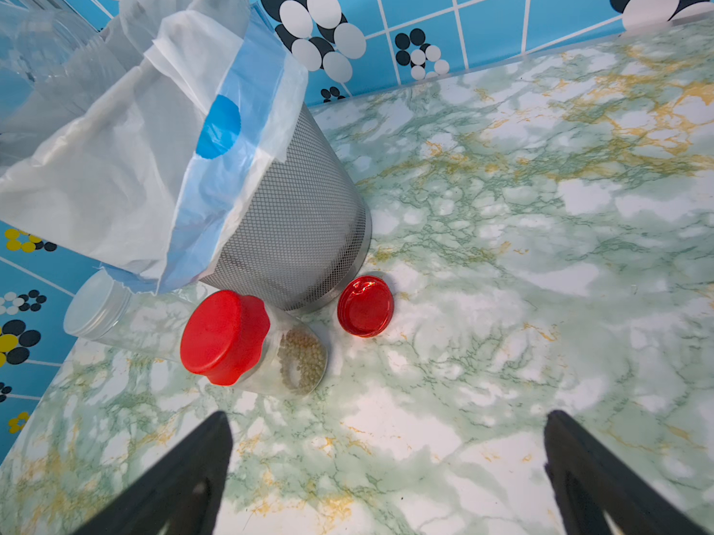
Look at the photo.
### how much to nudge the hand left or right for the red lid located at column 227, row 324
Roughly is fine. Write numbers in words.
One hundred twenty-three millimetres to the left

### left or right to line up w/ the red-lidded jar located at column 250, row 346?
Left

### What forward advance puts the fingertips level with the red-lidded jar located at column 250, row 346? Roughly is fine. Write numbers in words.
One hundred thirty-five millimetres

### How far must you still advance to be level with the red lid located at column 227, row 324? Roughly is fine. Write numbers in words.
One hundred forty millimetres

